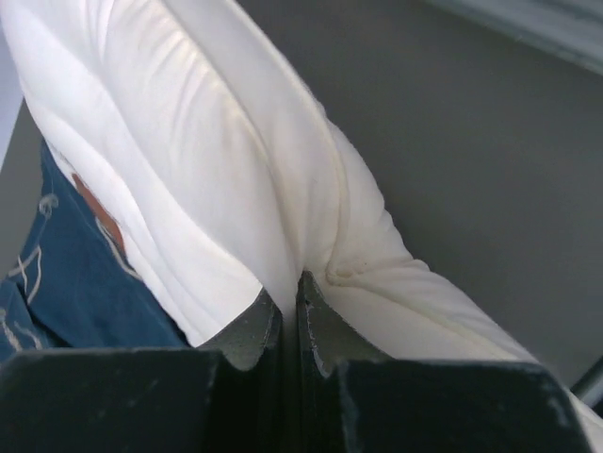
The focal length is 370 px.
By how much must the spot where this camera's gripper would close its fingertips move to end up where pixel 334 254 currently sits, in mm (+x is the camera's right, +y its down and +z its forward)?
(18, -9, 14)

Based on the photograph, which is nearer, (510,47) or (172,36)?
(172,36)

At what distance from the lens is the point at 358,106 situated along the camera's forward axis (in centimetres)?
31.7

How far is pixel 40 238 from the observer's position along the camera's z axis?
0.515 metres

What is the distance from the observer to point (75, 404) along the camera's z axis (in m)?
0.031

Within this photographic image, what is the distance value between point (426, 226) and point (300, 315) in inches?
8.91

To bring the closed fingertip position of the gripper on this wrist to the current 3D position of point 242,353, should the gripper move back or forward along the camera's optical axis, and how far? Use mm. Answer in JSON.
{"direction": "back", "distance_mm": 77}

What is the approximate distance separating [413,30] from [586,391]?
11.68 inches

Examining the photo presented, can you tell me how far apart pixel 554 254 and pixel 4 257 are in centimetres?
71.1

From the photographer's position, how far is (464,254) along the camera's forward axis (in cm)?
28.9

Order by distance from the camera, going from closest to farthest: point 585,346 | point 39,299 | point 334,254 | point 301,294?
1. point 301,294
2. point 334,254
3. point 585,346
4. point 39,299

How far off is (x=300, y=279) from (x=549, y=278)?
22.8cm

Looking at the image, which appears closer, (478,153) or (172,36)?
(172,36)

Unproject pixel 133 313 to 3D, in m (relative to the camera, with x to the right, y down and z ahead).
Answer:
(-0.200, 0.100, 0.436)

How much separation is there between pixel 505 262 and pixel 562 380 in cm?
9.3

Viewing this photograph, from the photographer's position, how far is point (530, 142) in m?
0.270

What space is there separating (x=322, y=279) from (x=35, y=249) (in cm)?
53.1

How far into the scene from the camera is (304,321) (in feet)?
0.306

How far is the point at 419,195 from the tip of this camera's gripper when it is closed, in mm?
187

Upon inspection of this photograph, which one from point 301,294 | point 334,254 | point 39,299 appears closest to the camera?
point 301,294

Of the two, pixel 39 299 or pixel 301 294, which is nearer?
pixel 301 294

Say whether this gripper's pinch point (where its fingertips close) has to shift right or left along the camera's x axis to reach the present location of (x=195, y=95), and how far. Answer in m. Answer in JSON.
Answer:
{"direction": "left", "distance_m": 0.046}

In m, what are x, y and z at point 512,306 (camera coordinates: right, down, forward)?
(0.159, 0.058, 0.277)

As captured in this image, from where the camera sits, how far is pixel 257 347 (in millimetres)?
76

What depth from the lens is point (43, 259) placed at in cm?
51.2

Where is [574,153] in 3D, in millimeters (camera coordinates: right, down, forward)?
(194, -54, 259)

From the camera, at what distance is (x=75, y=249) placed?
48.0cm
